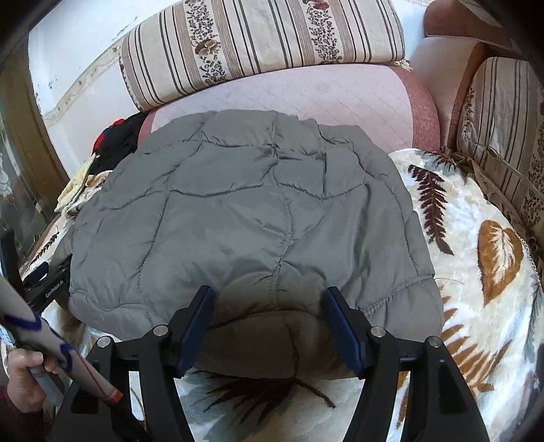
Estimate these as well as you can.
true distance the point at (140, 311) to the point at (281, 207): 5.2 inches
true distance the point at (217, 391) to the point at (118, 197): 8.4 inches
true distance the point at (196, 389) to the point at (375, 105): 20.9 inches
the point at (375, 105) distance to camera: 12.9 inches
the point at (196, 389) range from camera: 5.7 inches
